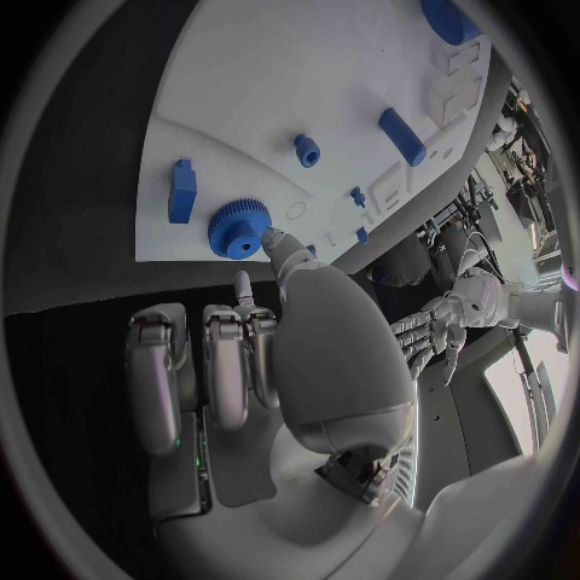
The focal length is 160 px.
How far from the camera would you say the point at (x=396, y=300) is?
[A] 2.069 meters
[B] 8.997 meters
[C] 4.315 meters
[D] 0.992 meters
A

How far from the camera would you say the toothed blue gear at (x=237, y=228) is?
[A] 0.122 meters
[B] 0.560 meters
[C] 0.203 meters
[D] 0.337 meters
A

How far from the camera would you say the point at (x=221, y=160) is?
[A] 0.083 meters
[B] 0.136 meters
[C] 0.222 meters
A

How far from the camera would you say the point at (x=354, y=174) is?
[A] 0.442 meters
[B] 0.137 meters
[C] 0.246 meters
B

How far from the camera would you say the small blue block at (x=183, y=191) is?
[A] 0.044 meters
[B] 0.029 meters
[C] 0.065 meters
C

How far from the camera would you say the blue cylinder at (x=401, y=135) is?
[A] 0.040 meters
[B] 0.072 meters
B

